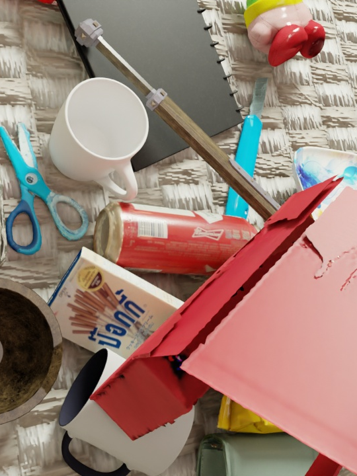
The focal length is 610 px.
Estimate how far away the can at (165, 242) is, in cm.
62.3
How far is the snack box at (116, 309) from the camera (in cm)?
58.0
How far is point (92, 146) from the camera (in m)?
0.554
